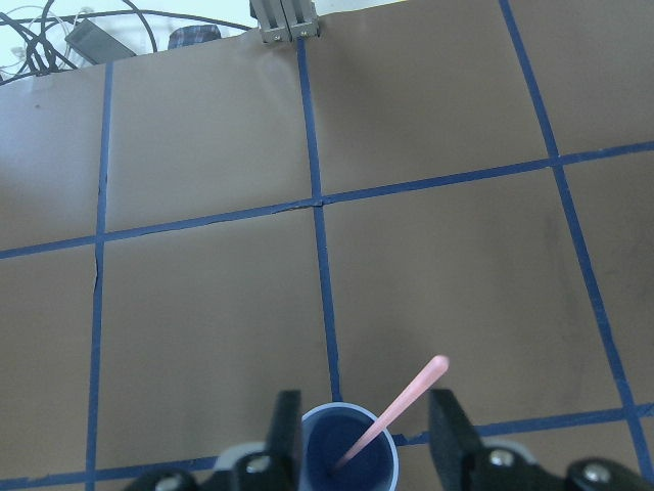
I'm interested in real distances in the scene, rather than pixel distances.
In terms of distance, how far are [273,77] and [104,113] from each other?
8.27 inches

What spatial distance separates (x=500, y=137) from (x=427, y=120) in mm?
76

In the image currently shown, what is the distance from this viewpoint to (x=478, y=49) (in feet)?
1.720

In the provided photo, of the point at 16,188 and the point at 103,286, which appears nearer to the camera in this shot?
the point at 103,286

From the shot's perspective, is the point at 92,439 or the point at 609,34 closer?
the point at 92,439

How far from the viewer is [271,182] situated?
51.0 centimetres

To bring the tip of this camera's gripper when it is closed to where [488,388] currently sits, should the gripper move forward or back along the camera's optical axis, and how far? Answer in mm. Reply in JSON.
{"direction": "forward", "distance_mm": 255}

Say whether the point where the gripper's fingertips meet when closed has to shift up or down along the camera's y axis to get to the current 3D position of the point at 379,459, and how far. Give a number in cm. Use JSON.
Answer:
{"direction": "down", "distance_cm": 12.2}

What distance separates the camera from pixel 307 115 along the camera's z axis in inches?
20.86

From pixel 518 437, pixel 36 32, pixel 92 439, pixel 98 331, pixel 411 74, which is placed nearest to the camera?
pixel 518 437

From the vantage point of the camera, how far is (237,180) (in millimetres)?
517

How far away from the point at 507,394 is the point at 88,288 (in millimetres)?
427

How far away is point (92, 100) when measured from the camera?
582 millimetres

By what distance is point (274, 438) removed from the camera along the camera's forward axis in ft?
0.411

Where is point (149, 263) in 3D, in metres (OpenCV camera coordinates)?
(-0.189, 0.019, 0.501)

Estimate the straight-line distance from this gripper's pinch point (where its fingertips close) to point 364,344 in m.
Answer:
0.285

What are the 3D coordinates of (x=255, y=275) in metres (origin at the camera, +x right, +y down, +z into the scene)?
(-0.074, 0.030, 0.479)

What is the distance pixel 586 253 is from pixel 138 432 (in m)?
0.450

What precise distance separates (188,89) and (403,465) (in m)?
0.467

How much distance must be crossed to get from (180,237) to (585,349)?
404 millimetres

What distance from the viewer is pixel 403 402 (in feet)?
0.782

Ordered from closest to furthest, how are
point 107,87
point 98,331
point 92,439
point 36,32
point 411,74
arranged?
point 92,439 → point 98,331 → point 411,74 → point 107,87 → point 36,32

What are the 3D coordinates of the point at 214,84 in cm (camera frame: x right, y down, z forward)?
(-13.6, -19.0, 56.2)

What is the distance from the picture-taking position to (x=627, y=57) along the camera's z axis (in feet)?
1.623

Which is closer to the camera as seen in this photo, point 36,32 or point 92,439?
point 92,439

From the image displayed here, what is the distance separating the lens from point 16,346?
0.494 metres

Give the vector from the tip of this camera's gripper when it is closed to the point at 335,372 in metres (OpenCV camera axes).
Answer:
(-0.006, 0.060, 0.278)
